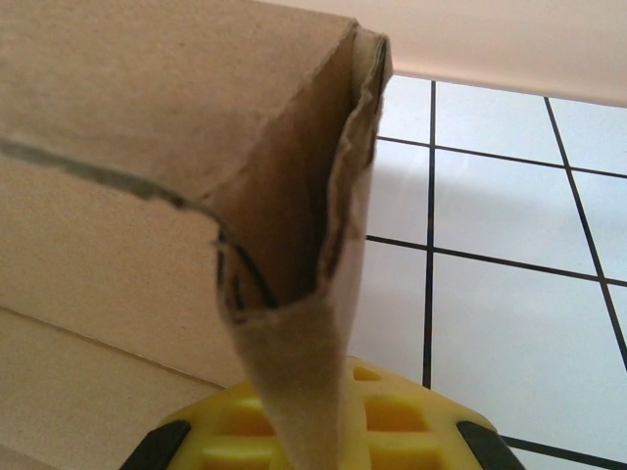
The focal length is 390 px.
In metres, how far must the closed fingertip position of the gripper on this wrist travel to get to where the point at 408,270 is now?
0.14

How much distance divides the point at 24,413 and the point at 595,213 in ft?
1.11

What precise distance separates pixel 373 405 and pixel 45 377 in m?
0.17

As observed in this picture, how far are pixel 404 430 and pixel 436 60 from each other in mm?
377

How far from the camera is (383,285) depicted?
0.22m

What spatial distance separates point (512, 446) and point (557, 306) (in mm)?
83

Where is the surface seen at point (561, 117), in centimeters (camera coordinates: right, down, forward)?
(21.1, -10.4, 32.6)

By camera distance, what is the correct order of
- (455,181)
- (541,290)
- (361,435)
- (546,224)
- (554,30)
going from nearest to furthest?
1. (361,435)
2. (541,290)
3. (546,224)
4. (455,181)
5. (554,30)

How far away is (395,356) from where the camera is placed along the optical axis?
0.19m

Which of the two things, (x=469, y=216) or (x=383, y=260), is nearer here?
(x=383, y=260)

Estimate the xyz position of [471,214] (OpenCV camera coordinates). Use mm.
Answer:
(103, -16, 251)

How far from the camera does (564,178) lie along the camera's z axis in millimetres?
276

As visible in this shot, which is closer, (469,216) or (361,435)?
(361,435)

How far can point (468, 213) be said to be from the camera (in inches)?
9.92

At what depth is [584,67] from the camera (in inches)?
13.84

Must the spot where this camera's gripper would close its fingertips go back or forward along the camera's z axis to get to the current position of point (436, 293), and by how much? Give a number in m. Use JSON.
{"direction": "forward", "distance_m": 0.121}

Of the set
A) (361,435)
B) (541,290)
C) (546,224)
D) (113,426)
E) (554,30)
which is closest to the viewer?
(361,435)

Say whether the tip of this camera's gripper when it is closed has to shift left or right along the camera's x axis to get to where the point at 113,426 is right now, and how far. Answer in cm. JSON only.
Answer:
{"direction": "left", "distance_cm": 8.7}

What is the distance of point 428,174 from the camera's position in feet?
0.90

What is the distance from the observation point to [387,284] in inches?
8.52

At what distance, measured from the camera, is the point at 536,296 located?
215mm

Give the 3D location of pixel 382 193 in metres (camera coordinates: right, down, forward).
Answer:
(0.047, -0.031, 0.261)

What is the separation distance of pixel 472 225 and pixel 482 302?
0.06m

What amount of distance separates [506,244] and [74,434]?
0.24 metres

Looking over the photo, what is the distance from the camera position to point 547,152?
295 mm

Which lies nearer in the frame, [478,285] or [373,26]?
[478,285]

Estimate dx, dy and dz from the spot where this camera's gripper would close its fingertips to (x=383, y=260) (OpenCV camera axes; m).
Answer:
(0.039, -0.022, 0.133)
